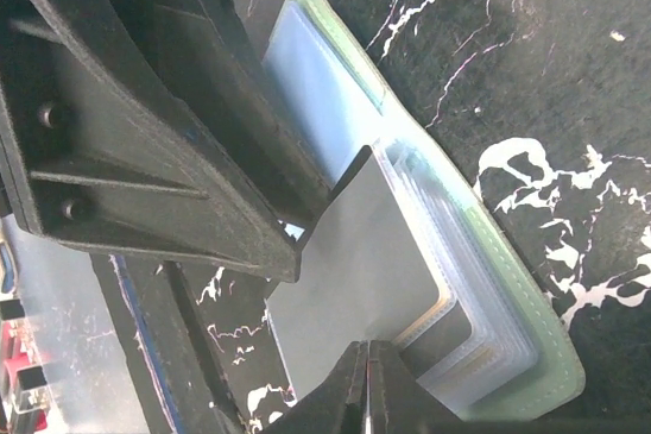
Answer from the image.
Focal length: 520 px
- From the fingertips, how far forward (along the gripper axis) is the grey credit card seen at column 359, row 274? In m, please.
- 0.025 m
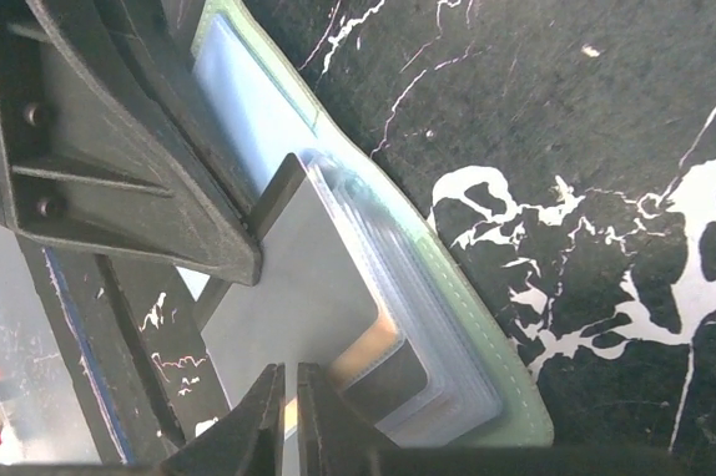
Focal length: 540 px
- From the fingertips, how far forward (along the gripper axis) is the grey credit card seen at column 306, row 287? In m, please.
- 0.017 m
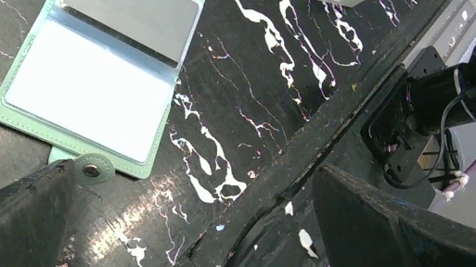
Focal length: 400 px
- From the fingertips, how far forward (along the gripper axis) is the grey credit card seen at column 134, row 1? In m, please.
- 0.157 m
